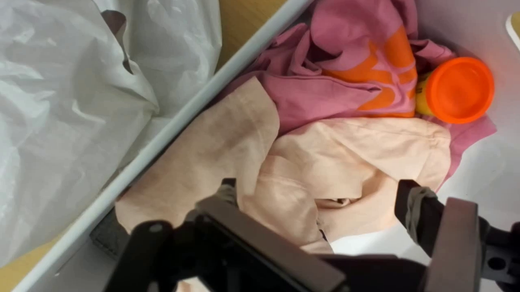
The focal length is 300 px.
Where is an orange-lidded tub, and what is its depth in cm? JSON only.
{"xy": [460, 89], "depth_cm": 23.5}
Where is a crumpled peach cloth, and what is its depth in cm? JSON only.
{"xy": [325, 157], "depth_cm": 25.0}
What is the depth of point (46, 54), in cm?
17.8
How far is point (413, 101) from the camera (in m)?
0.251
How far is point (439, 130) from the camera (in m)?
0.256
